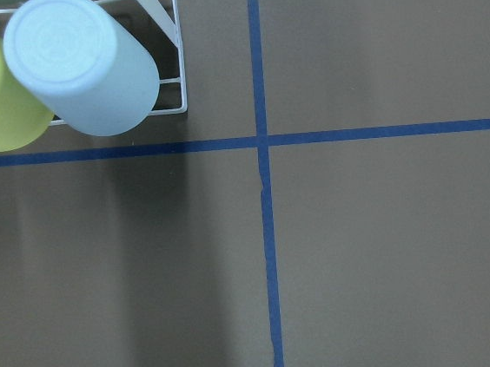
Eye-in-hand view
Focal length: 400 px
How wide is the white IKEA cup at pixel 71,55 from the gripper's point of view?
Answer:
The white IKEA cup at pixel 71,55 is roughly 5.9 centimetres across.
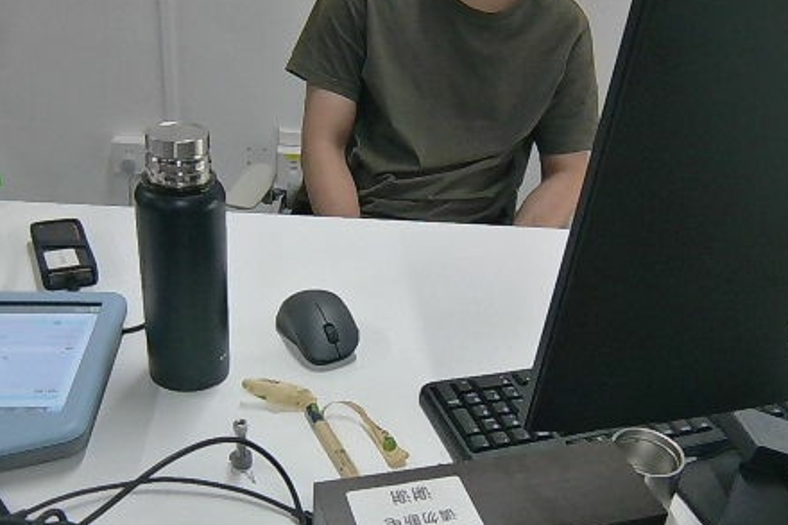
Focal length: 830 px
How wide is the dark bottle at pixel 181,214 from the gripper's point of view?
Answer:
The dark bottle at pixel 181,214 is roughly 6.6 centimetres across.
